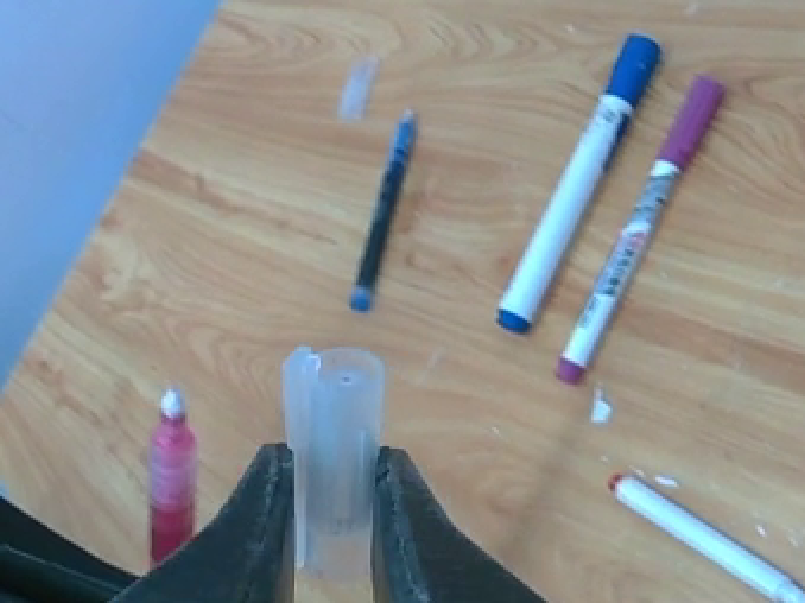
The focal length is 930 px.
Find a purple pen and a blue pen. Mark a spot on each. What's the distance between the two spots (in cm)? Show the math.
Purple pen: pixel (708, 91), depth: about 38.0 cm
Blue pen: pixel (402, 148), depth: about 50.2 cm
Difference across the image: about 11.9 cm
Depth difference = 50.2 - 38.0 = 12.2 cm
Total distance = sqrt(difference across the image^2 + depth difference^2) = sqrt(11.9^2 + 12.2^2) = 17.0 cm
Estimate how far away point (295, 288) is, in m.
0.53
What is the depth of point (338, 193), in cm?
53.4
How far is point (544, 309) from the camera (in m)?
0.40
